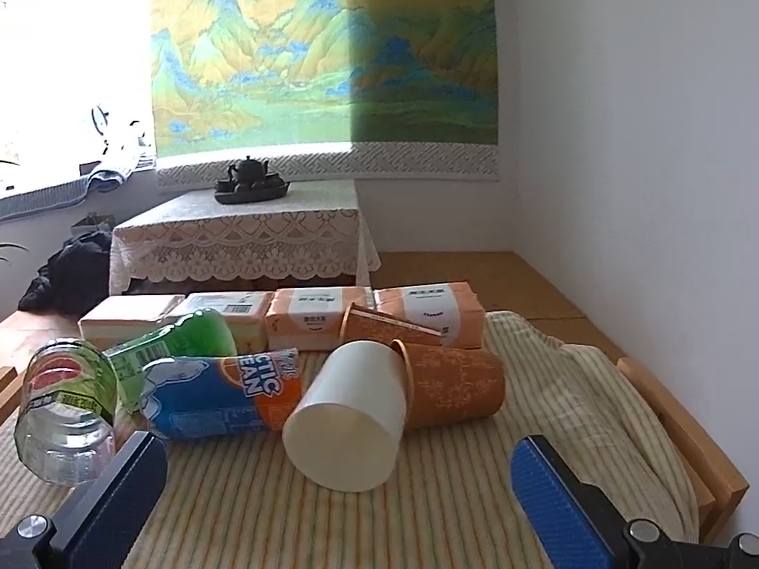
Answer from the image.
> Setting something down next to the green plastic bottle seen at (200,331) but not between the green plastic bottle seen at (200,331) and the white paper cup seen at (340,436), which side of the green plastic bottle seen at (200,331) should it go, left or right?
left
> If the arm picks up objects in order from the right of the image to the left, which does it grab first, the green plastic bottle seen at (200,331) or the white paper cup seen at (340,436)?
the white paper cup
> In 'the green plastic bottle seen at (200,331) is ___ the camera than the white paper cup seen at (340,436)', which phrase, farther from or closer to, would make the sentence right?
farther from
